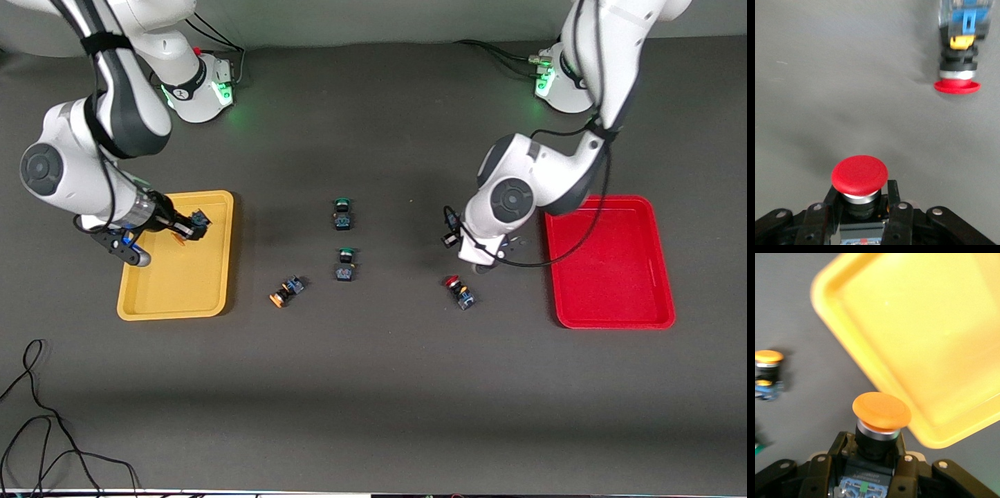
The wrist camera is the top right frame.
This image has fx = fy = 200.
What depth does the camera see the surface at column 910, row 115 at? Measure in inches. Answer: 7.8
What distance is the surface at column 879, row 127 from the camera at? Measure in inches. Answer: 8.1
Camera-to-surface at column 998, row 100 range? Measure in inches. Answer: 7.3
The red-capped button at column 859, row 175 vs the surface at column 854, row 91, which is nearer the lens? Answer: red-capped button at column 859, row 175
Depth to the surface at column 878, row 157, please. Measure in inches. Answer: 8.6
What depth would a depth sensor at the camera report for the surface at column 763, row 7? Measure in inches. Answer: 6.7
